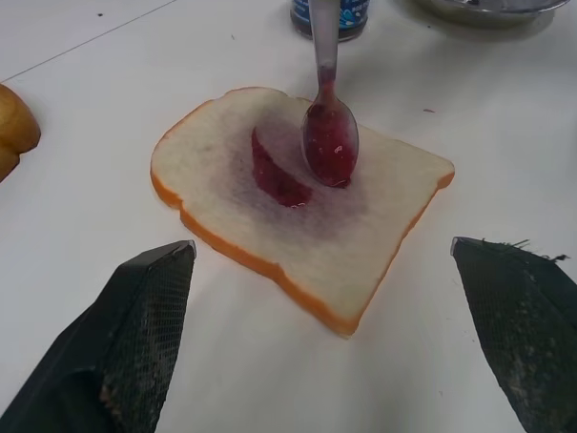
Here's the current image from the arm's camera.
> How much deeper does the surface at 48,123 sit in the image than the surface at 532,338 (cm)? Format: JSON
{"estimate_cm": 15.9}
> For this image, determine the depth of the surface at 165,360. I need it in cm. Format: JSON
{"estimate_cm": 8.1}
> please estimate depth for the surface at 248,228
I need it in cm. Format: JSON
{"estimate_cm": 17.2}
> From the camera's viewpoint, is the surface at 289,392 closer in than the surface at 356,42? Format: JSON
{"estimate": true}
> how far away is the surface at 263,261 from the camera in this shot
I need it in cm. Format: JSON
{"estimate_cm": 16.3}
